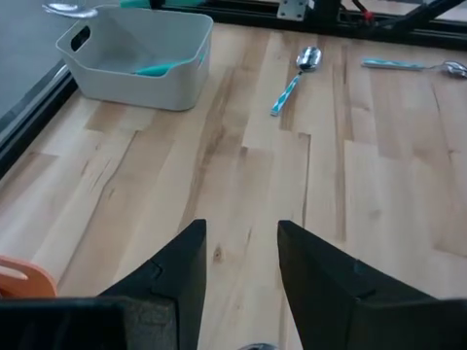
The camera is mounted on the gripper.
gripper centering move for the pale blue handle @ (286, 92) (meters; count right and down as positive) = (+0.095, -0.015)
